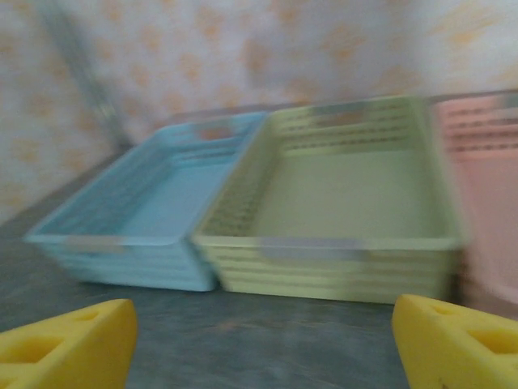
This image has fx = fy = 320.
Should you shift left or right to be lined up with the pink basket located at 479,126? Reply in plain English. For alignment with the pink basket located at 479,126, the direction of travel is right.
Should you shift left or right to be lined up with the green basket located at 335,208? Reply in plain English. For alignment with the green basket located at 335,208, the direction of travel is right.
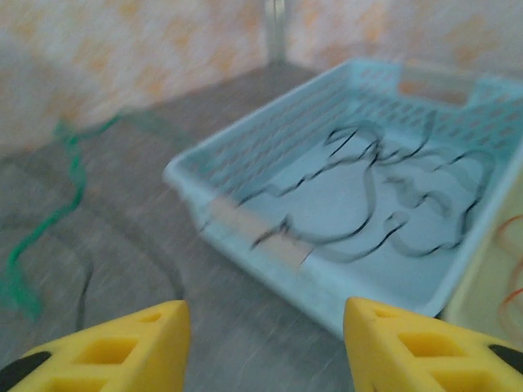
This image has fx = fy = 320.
Should you shift left or right to be lined up with the blue basket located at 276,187? Reply in plain English. For alignment with the blue basket, the direction of travel is right.
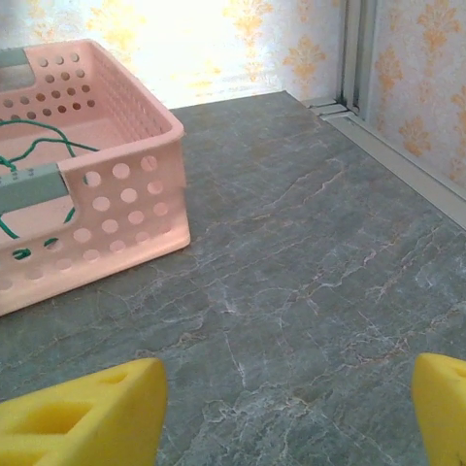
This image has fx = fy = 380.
Should you shift left or right to be lined up with the pink basket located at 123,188? Reply in plain English. For alignment with the pink basket, the direction of travel is left.
